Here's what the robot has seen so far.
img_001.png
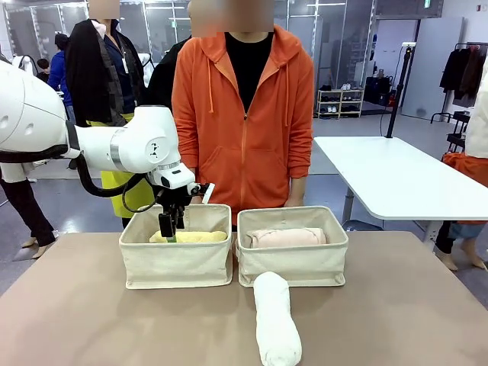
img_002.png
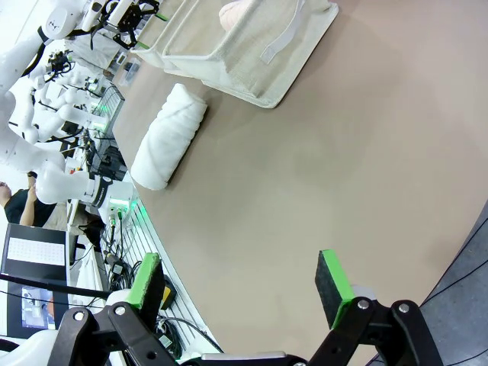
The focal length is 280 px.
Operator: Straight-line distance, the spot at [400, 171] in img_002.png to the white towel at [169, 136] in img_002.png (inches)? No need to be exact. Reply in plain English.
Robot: I get 16 in.
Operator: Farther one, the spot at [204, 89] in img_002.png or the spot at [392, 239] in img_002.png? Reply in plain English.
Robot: The spot at [204, 89] in img_002.png is farther.
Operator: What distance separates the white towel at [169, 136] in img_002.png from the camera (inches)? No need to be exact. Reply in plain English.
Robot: About 20 in.
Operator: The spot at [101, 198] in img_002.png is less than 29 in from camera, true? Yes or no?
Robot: No.
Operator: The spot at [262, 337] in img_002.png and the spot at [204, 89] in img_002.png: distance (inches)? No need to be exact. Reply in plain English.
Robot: 20 in
